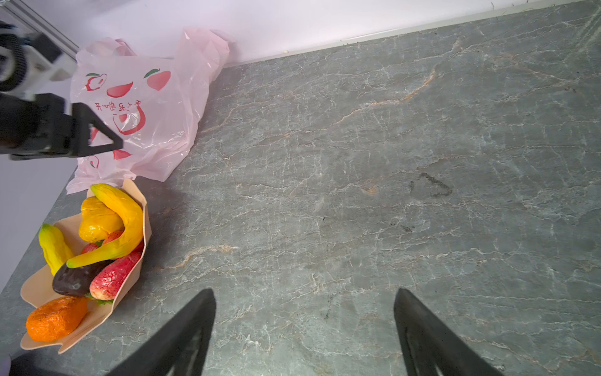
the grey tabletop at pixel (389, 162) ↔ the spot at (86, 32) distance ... 82.2cm.
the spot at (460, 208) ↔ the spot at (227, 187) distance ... 35.4cm.
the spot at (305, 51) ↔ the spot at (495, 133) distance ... 37.9cm.
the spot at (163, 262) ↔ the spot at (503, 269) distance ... 47.4cm.
